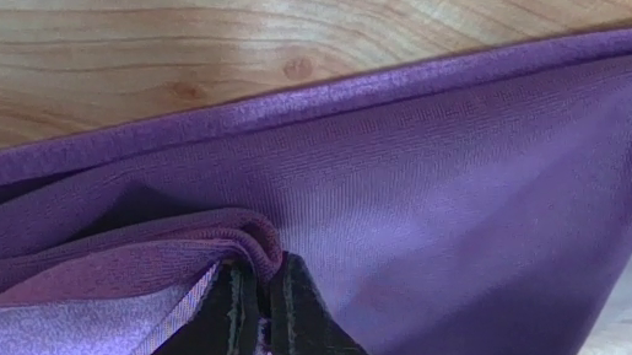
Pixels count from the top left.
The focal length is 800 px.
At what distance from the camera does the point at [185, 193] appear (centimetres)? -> 13.8 centimetres
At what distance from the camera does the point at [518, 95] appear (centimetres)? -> 14.4 centimetres
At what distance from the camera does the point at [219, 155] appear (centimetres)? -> 13.5 centimetres
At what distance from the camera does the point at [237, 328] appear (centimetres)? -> 10.6 centimetres
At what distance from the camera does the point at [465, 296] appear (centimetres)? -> 19.7 centimetres
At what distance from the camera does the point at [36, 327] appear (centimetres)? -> 13.3 centimetres
